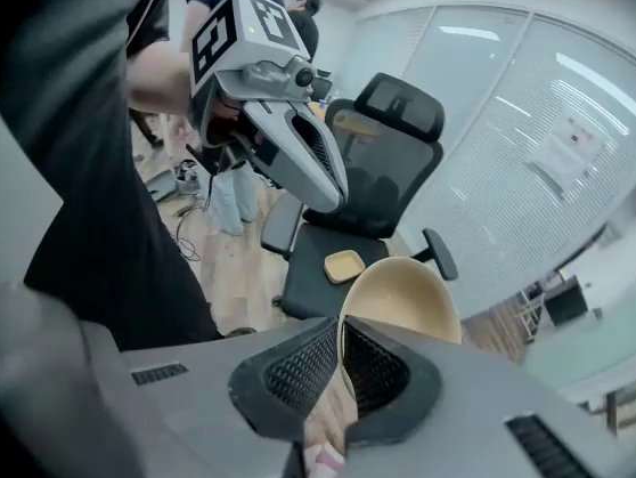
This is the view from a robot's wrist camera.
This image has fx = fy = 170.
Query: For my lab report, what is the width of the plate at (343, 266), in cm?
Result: 12.5
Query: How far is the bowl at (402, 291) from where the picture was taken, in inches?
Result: 5.4
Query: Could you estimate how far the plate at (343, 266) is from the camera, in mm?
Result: 727
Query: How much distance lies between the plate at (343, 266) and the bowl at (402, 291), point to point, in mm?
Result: 599
